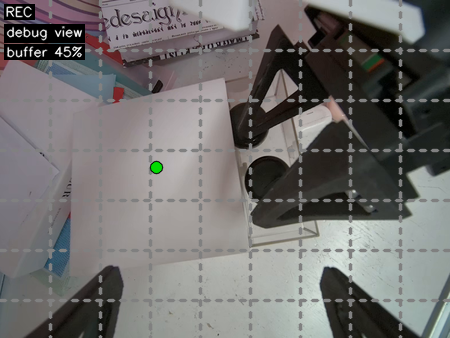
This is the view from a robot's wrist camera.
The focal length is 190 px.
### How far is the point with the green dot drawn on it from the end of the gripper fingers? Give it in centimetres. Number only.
13

